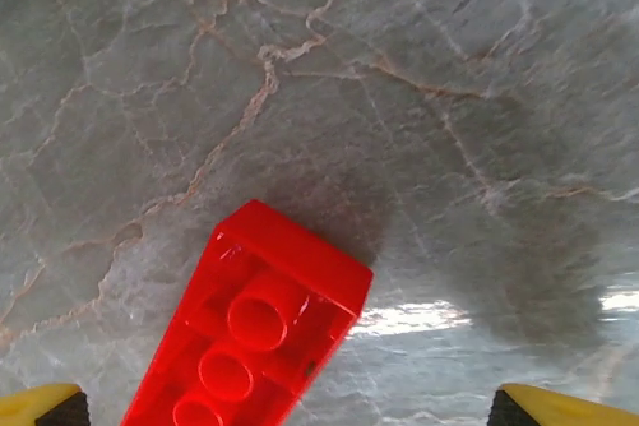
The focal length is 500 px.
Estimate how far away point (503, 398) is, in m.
0.088
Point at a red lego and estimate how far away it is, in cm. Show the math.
Pixel: (249, 351)
Edges: (178, 306), (303, 392)
Apparent size = sqrt((303 - 178)**2 + (392 - 306)**2) = 152 px
Actual size ~ 3.1 cm
Distance = focal length * actual size / apparent size = 500 * 3.1 / 152 = 10.2 cm
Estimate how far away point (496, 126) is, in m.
0.096
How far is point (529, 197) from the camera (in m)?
0.098
